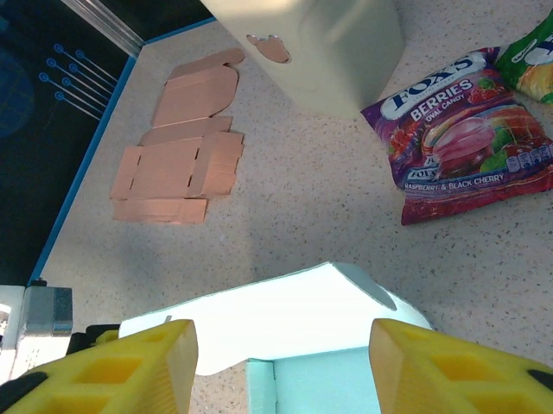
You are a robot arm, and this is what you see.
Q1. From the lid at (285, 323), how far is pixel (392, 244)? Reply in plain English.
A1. Roughly 5.8 inches in a straight line.

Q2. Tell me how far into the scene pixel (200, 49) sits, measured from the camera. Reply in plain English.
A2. 25.6 inches, roughly.

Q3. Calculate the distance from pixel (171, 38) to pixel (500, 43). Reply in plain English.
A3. The distance is about 25.5 inches.

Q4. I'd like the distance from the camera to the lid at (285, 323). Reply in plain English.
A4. The camera is 8.7 inches from the lid at (285, 323).

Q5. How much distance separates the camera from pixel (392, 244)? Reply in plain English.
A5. Somewhere near 12.5 inches.

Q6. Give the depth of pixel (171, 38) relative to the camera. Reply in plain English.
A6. Close to 29.1 inches.

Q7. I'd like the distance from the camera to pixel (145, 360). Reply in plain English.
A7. Maybe 2.7 inches.

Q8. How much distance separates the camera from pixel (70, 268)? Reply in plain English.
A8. 24.4 inches.

